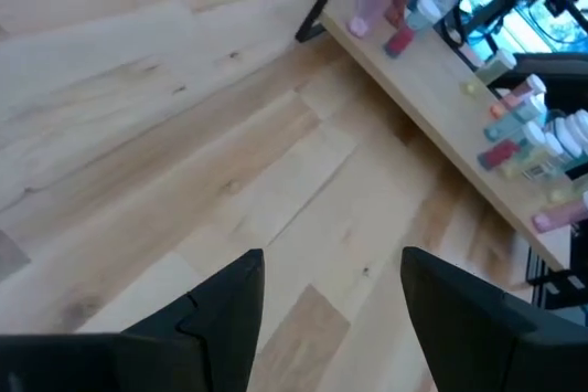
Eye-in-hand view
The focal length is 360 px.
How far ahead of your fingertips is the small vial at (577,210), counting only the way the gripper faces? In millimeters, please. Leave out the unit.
248

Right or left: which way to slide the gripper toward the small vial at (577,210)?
right

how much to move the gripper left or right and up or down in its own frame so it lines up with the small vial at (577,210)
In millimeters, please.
right 277; down 78

